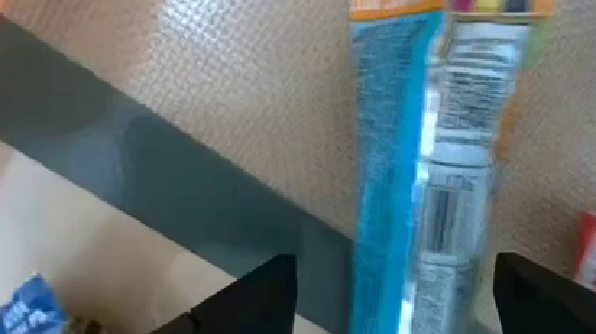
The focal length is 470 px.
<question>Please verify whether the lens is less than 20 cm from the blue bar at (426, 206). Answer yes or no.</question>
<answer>Yes</answer>
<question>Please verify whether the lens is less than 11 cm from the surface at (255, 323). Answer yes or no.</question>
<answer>Yes</answer>
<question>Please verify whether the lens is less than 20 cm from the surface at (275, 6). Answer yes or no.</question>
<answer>Yes</answer>
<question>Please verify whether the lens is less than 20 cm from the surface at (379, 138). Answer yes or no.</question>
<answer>Yes</answer>
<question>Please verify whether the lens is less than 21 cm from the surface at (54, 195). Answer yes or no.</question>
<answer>Yes</answer>
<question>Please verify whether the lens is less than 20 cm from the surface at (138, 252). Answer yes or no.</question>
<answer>Yes</answer>
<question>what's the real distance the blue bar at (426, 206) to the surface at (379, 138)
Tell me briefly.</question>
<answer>Just about 1.9 cm.</answer>
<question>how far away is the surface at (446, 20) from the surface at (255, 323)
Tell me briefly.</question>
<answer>Just about 6.7 cm.</answer>
